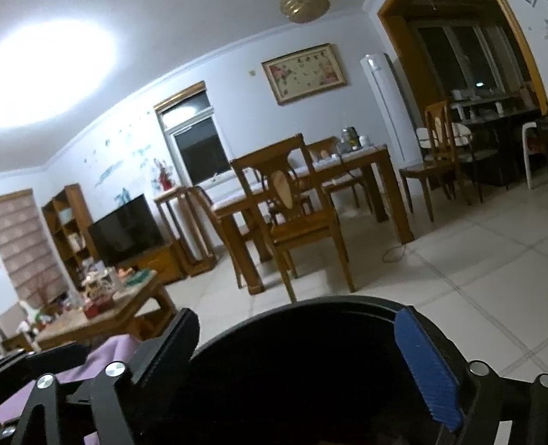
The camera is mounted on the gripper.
Query: Distance from camera to the point at (213, 45): does it exceed 7 metres? Reply YES or NO.
Result: NO.
Query: Distance from camera to the point at (137, 258): does it exceed 6 metres? Reply YES or NO.
Result: NO.
Query: Distance from camera to the point at (342, 261): does it exceed 1 metre? Reply YES or NO.
Result: YES.
Query: Distance from camera to the point at (428, 52): does it exceed 1.5 metres? Reply YES or NO.
Result: YES.
Query: Distance from camera to the point at (123, 230): does it exceed 4.8 metres? Reply YES or NO.
Result: NO.
Query: Distance from camera to the point at (451, 332): does it exceed 0.48 metres? Reply YES or NO.
Result: YES.
Query: How far back from the lens is the point at (137, 45) (m)?
Result: The camera is 2.44 metres from the point at (137, 45).
Query: Measure the point at (428, 52) to the point at (451, 332), straight line. I need it in m.
Result: Just about 4.04 metres.
